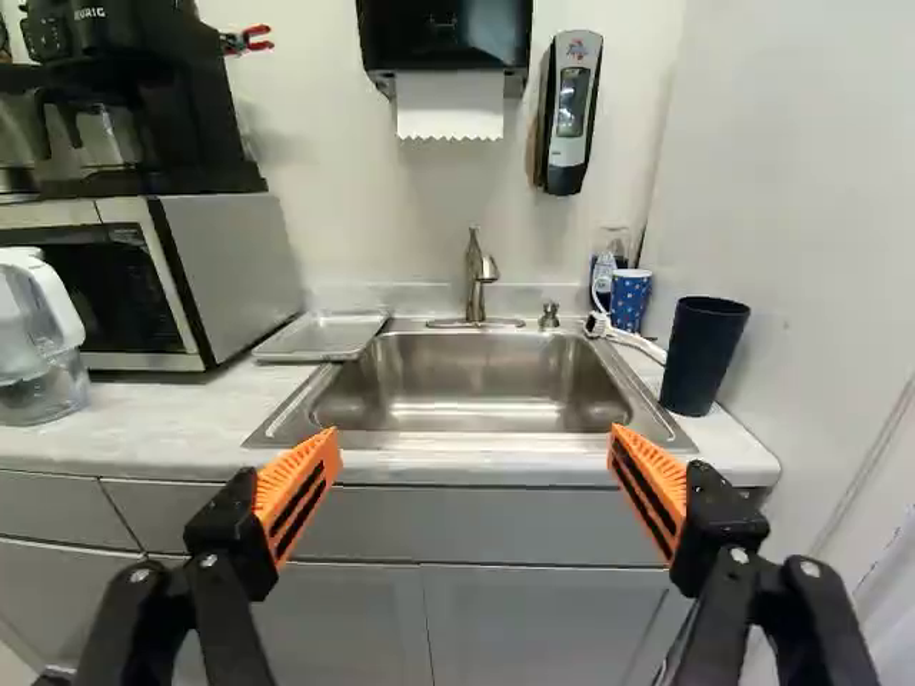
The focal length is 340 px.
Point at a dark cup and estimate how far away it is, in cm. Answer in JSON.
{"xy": [702, 355], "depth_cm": 48.5}
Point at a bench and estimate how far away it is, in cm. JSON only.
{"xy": [172, 428], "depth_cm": 51.9}
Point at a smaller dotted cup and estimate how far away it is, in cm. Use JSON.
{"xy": [629, 300], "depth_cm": 78.8}
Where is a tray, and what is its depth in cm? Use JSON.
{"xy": [318, 336], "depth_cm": 82.6}
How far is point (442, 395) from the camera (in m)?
0.91
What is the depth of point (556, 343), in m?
0.86
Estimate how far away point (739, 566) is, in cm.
10.0
